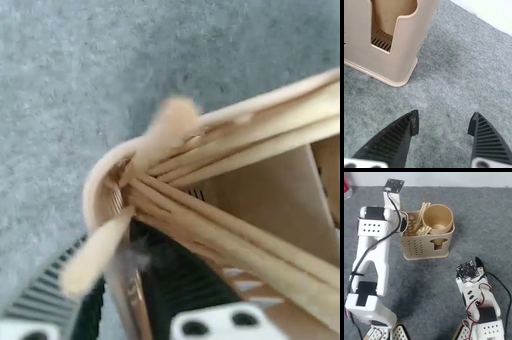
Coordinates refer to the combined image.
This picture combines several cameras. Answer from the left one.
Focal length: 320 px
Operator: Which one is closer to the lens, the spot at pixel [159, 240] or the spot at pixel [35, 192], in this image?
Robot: Should be the spot at pixel [159, 240].
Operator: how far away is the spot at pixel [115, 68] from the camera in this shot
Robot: Maybe 0.209 m.
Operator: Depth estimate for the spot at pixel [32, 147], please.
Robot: 0.217 m.
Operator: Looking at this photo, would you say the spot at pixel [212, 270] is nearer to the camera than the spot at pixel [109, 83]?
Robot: Yes.
